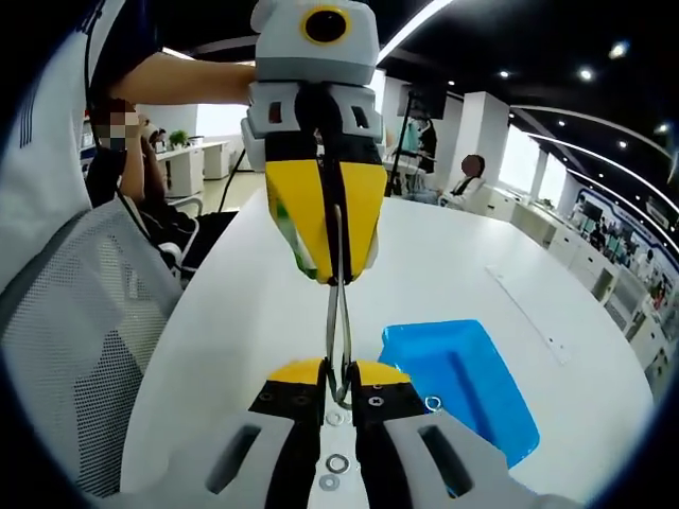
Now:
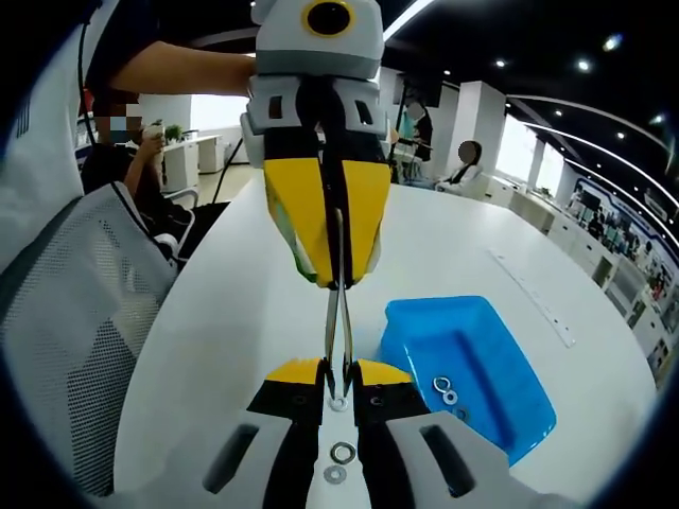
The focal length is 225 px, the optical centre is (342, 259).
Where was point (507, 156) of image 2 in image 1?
[510, 167]
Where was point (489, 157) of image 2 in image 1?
[492, 169]
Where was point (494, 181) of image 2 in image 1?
[497, 193]
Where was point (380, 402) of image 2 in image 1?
on the gripper
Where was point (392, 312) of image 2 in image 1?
[388, 336]
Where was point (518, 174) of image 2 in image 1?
[520, 185]
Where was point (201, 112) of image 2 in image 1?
[207, 118]
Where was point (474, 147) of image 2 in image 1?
[478, 162]
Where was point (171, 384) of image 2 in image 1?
[178, 395]
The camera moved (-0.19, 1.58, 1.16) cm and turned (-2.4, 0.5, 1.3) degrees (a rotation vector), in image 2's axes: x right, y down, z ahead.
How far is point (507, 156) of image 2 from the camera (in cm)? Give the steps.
In image 1: (510, 167)
Lens distortion: too large to triangulate
Depth ≈ 344.3 cm
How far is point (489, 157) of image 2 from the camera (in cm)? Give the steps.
In image 1: (492, 169)
Lens distortion: too large to triangulate
Depth ≈ 328.9 cm
